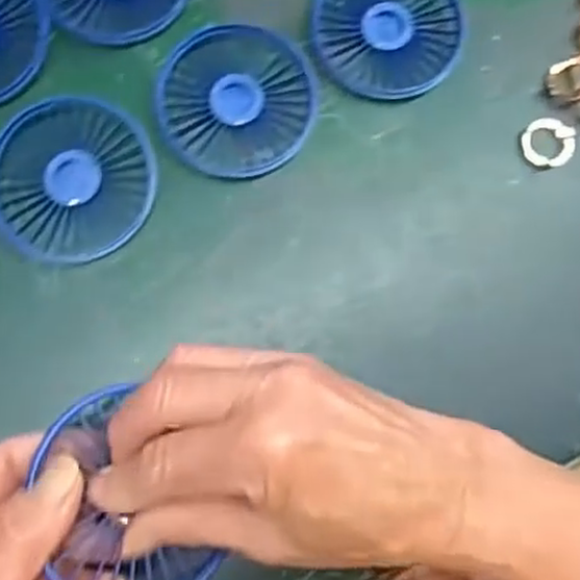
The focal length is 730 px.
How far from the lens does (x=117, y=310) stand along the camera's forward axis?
1.272 ft

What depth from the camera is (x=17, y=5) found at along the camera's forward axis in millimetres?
390

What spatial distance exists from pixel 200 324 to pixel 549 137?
22.4cm

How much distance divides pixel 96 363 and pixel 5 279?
6.5 cm

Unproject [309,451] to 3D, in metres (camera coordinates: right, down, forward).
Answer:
(0.006, 0.053, 0.259)

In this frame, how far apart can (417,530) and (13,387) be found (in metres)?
0.218

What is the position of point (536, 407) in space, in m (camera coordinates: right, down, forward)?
(0.129, 0.059, 0.403)

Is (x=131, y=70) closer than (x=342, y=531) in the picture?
No

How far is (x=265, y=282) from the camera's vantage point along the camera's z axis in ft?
1.290

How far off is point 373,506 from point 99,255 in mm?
197

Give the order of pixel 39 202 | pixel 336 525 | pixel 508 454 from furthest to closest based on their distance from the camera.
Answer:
pixel 39 202, pixel 508 454, pixel 336 525

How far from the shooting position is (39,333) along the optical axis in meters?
0.385

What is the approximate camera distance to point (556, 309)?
41.0cm

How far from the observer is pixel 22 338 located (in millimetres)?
384

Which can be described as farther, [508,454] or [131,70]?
[131,70]

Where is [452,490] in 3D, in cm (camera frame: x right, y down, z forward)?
(5.9, 7.1, 28.4)

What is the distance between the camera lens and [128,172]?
0.386m

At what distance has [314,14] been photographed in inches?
15.89

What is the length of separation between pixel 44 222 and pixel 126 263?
49 mm

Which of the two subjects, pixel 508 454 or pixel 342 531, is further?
pixel 508 454

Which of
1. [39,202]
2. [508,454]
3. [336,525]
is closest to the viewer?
[336,525]

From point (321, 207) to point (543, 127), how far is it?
138 millimetres

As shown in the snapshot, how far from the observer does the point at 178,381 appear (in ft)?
0.914
